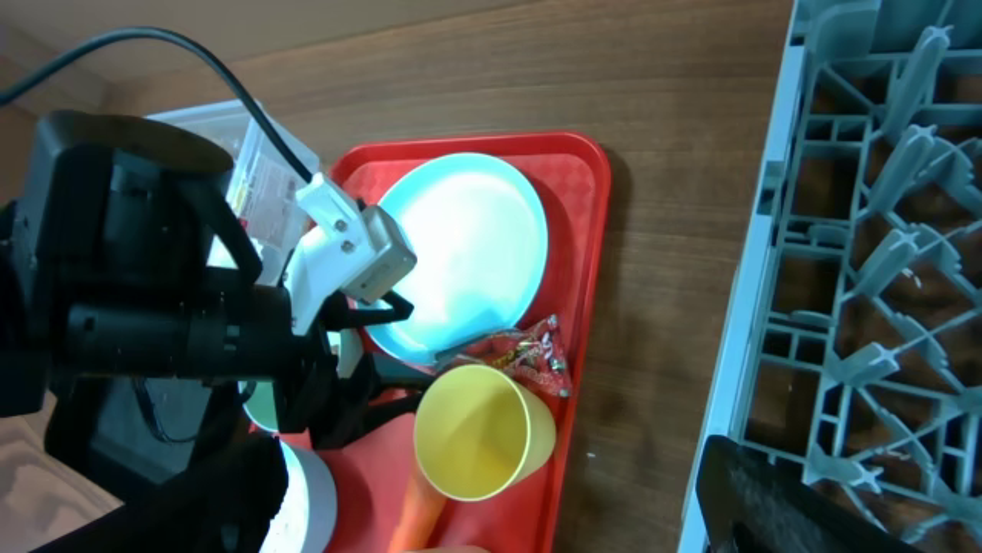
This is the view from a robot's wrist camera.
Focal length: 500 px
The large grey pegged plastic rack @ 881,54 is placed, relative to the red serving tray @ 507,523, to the right in this shot.
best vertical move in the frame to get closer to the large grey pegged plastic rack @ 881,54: up
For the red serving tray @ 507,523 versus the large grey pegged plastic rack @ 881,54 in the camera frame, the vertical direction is down.
